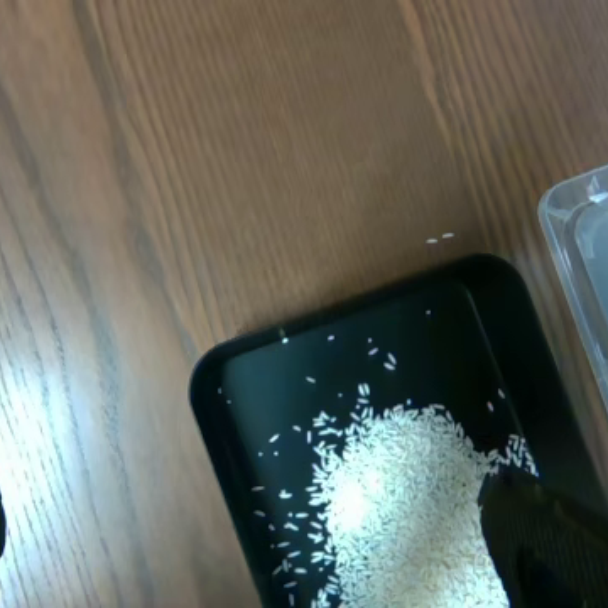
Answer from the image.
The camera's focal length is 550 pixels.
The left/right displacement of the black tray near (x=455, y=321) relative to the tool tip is 13 centimeters right.
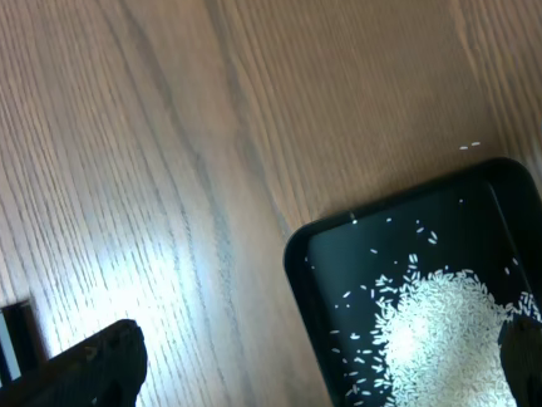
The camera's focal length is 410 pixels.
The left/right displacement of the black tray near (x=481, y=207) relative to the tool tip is 13 centimeters right.
